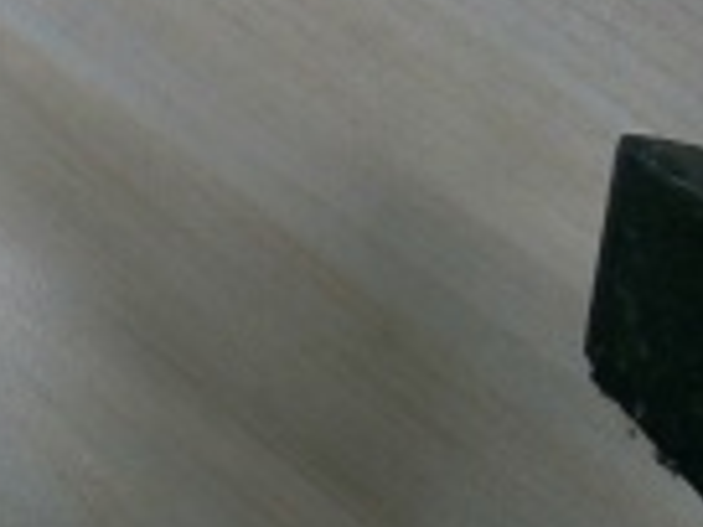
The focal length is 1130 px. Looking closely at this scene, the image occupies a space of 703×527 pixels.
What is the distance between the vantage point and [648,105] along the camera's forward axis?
0.134 meters

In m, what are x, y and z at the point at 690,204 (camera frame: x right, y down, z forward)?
(0.024, -0.005, 0.090)

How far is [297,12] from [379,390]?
0.045 meters

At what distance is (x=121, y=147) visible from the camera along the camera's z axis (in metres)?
0.129

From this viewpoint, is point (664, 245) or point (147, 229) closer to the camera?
point (664, 245)

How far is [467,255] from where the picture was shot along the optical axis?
5.36 inches

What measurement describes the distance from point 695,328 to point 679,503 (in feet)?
0.194

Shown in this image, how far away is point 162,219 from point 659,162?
0.192ft

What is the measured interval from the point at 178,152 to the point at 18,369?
0.033 metres

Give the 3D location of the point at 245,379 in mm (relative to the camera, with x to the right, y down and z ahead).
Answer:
(-13, 14, 137)

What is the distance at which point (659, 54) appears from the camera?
0.133 m

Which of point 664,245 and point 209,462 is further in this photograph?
point 209,462

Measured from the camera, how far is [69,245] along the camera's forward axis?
0.431 ft

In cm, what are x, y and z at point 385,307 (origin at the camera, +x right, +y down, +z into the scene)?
(0.3, 0.5, 13.7)

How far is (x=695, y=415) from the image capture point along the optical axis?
0.094 meters

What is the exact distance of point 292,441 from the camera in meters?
0.140

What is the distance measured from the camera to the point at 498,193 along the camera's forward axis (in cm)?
13.5

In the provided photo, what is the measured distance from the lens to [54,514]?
139 millimetres

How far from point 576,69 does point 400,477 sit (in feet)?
0.169

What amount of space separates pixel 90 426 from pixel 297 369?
26 millimetres
